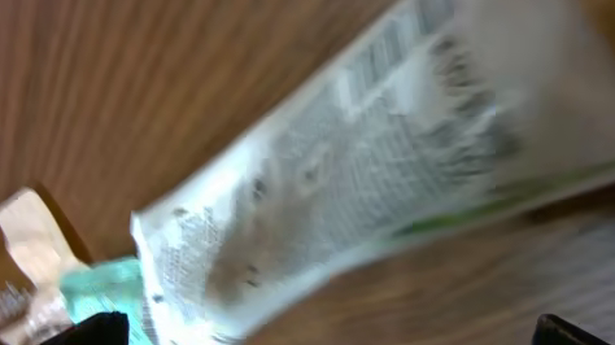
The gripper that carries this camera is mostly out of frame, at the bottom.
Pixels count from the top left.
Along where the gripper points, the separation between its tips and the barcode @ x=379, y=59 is 0.043 m.
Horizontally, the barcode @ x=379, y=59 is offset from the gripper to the right.
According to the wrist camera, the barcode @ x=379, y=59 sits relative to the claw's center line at 0.055 m up.
